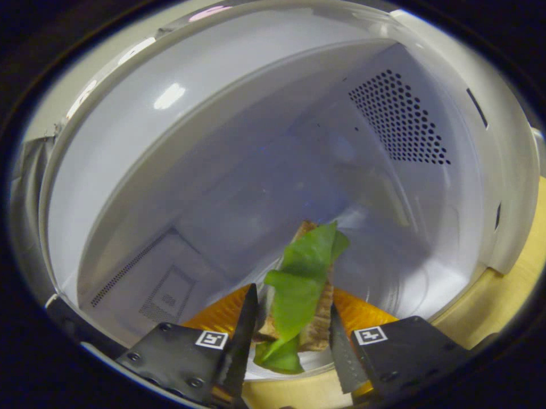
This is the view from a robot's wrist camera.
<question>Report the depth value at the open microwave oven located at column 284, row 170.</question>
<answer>That's 31.5 cm.</answer>
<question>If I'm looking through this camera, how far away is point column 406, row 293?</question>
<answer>Close to 11.4 cm.</answer>
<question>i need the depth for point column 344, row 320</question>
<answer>The depth is 6.8 cm.</answer>
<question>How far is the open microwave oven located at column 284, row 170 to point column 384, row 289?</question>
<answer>That's roughly 25.9 cm.</answer>
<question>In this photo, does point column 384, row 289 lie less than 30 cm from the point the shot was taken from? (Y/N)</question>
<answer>Y</answer>
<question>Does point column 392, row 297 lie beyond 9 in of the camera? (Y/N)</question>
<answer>N</answer>
